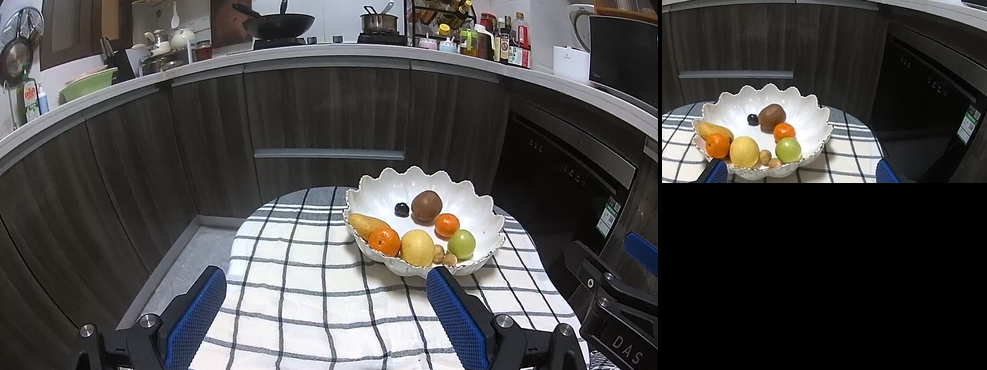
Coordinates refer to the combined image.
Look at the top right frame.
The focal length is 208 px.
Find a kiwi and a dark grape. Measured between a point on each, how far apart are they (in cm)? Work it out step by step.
Kiwi: pixel (772, 117), depth: about 45.1 cm
Dark grape: pixel (753, 119), depth: about 47.8 cm
Gap across the image: about 5.1 cm
Depth gap = 47.8 - 45.1 = 2.7 cm
Total distance = sqrt(gap across the image^2 + depth gap^2) = sqrt(5.1^2 + 2.7^2) = 5.8 cm
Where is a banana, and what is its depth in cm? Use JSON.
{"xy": [714, 130], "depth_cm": 38.8}
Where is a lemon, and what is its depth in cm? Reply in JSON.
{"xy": [744, 151], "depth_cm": 34.8}
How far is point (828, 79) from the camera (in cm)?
96.6
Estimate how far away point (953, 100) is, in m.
0.419
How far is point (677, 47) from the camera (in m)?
0.853
